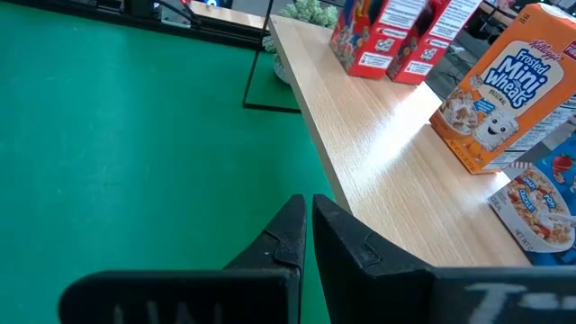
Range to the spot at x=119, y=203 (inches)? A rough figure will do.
Its depth is about 11 in.
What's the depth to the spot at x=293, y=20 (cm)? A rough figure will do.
Depth: 37 cm.
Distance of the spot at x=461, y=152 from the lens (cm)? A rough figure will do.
Somewhere near 27 cm.
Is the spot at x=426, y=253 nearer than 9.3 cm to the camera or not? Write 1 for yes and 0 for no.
0
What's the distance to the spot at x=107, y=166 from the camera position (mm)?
I'd estimate 313 mm.
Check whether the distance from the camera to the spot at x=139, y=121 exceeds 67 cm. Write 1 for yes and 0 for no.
0
